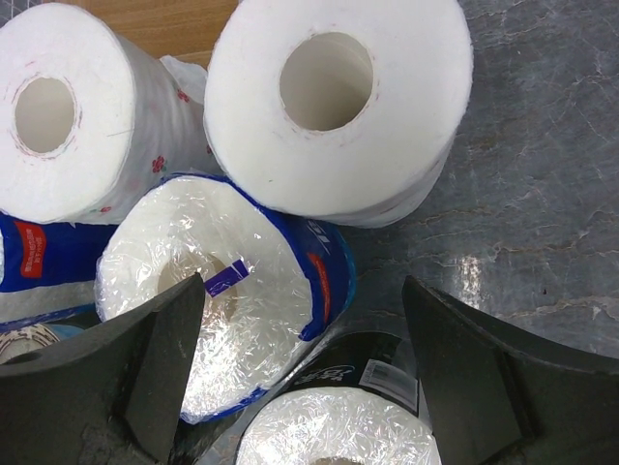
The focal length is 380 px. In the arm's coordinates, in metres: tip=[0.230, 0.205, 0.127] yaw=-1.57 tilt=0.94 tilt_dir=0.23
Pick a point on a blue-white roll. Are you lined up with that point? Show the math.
Blue-white roll: at (213, 290)
Going straight down, the gripper lands at: (306, 285)
Gap right in the picture ≈ -0.038 m
Gap up in the picture ≈ -0.002 m
Picture right, in the arm's axes = (cos(yaw), sin(yaw)) = (cos(-1.57), sin(-1.57)) = (0.001, -1.000)
Picture up, in the arm's axes = (-sin(yaw), cos(yaw)) = (1.000, 0.001)
Move = gap right × picture right + gap up × picture up = -0.038 × (0.001, -1.000) + (-0.002) × (1.000, 0.001) = (-0.002, 0.038) m
New position = tip + move = (0.230, 0.205) + (-0.002, 0.038) = (0.228, 0.243) m
Distance to move = √((-0.002)² + 0.038²) = 0.038 m
Lined up (within 0.02 m)? 0.038 ≥ 0.02, so no
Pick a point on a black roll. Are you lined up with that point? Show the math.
Black roll: at (338, 431)
Going straight down, the gripper lands at: (306, 285)
Gap right in the picture ≈ 0.011 m
Gap up in the picture ≈ -0.060 m
Picture right, in the arm's axes = (cos(yaw), sin(yaw)) = (cos(-1.57), sin(-1.57)) = (0.001, -1.000)
Picture up, in the arm's axes = (-sin(yaw), cos(yaw)) = (1.000, 0.001)
Move = gap right × picture right + gap up × picture up = 0.011 × (0.001, -1.000) + (-0.060) × (1.000, 0.001) = (-0.060, -0.011) m
New position = tip + move = (0.230, 0.205) + (-0.060, -0.011) = (0.170, 0.194) m
Distance to move = √((-0.060)² + (-0.011)²) = 0.061 m
Lined up (within 0.02 m)? 0.061 ≥ 0.02, so no
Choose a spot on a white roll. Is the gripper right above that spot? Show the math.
White roll: at (338, 97)
Going straight down, the gripper lands at: (306, 285)
Gap right in the picture ≈ 0.014 m
Gap up in the picture ≈ 0.076 m
Picture right, in the arm's axes = (cos(yaw), sin(yaw)) = (cos(-1.57), sin(-1.57)) = (0.001, -1.000)
Picture up, in the arm's axes = (-sin(yaw), cos(yaw)) = (1.000, 0.001)
Move = gap right × picture right + gap up × picture up = 0.014 × (0.001, -1.000) + 0.076 × (1.000, 0.001) = (0.076, -0.014) m
New position = tip + move = (0.230, 0.205) + (0.076, -0.014) = (0.306, 0.191) m
Distance to move = √(0.076² + (-0.014)²) = 0.077 m
Lined up (within 0.02 m)? 0.077 ≥ 0.02, so no
